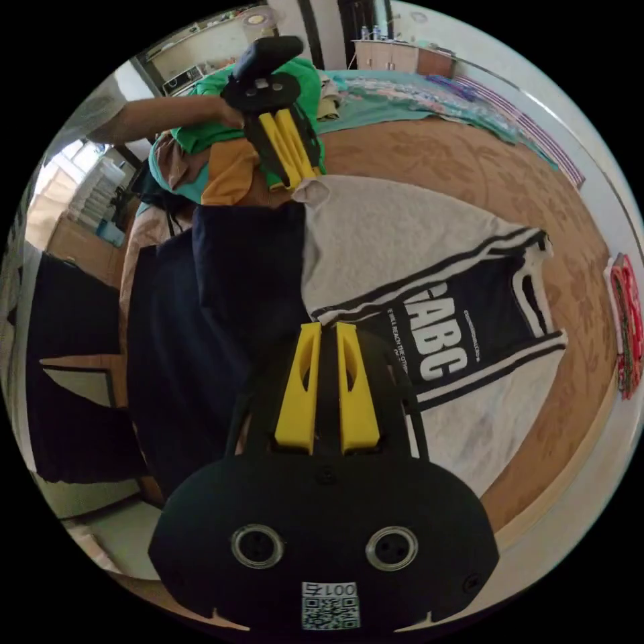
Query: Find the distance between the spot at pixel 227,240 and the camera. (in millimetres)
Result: About 225 millimetres from the camera.
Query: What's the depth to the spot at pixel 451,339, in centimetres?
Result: It's 20.8 centimetres away.
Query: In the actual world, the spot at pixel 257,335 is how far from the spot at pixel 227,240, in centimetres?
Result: My estimate is 13.8 centimetres.
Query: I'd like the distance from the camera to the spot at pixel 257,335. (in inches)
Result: The depth is 9.2 inches.
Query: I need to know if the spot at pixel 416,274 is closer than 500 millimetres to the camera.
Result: Yes.
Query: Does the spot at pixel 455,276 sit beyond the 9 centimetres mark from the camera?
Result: Yes.
